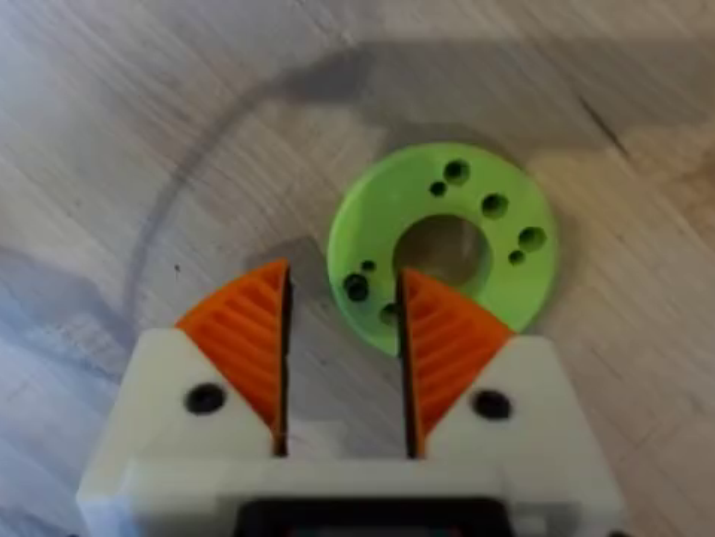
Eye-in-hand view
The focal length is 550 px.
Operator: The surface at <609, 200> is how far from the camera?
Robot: ~222 mm
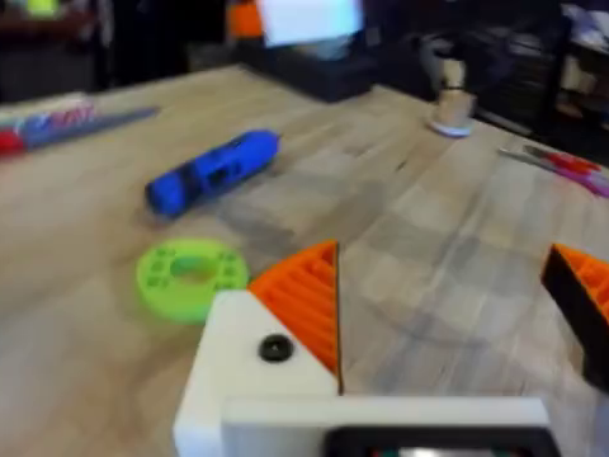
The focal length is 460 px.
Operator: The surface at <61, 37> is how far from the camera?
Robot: ~3154 mm
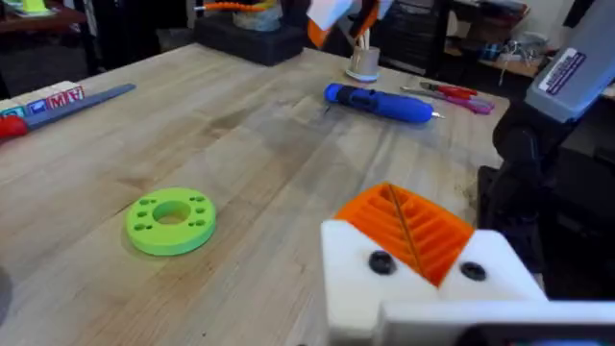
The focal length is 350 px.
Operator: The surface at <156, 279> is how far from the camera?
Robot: ~323 mm
